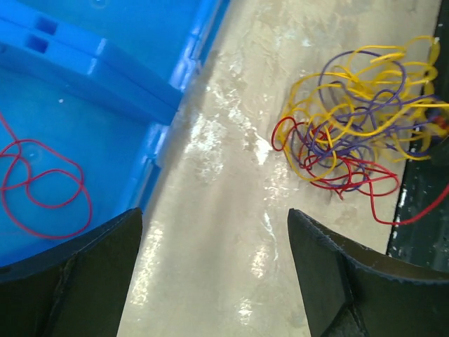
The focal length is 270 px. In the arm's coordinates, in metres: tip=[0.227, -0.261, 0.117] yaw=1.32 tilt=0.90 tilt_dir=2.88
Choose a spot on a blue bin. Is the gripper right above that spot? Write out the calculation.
Blue bin: pixel (163, 107)
Going straight down, the gripper lands at: (216, 203)
Error right in the image ~ -0.035 m
Error up in the image ~ 0.069 m
Image right, in the arm's axes = (cos(yaw), sin(yaw)) = (cos(1.32), sin(1.32)) = (0.248, 0.969)
Image up, in the arm's axes = (-sin(yaw), cos(yaw)) = (-0.969, 0.248)
Move = error right * image right + error up * image up = -0.035 * (0.248, 0.969) + 0.069 * (-0.969, 0.248) = (-0.076, -0.017) m
Target = tip + move = (0.227, -0.261) + (-0.076, -0.017) = (0.151, -0.278) m
Length of the move = sqrt((-0.076)**2 + (-0.017)**2) = 0.078 m
Lined up (within 0.02 m)? 0.078 >= 0.02, so no
